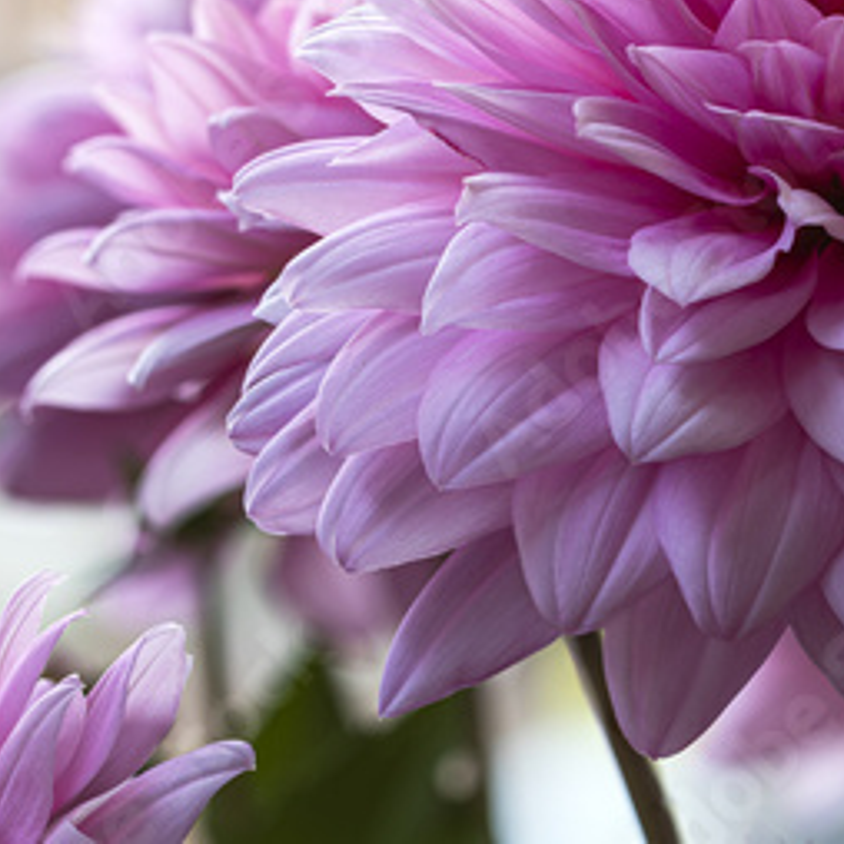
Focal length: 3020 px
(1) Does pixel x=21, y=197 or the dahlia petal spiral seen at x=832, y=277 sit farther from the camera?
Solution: Pixel x=21, y=197
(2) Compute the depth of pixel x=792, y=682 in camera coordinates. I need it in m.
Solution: 0.397 m
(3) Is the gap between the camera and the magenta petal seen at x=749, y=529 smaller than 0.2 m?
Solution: No
